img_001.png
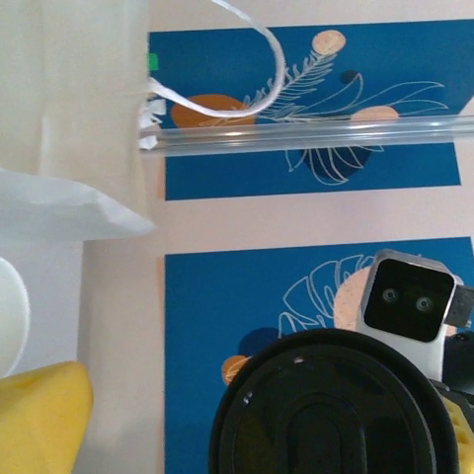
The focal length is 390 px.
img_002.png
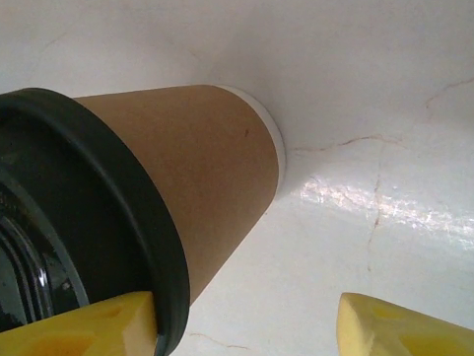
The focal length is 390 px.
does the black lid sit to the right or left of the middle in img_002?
left
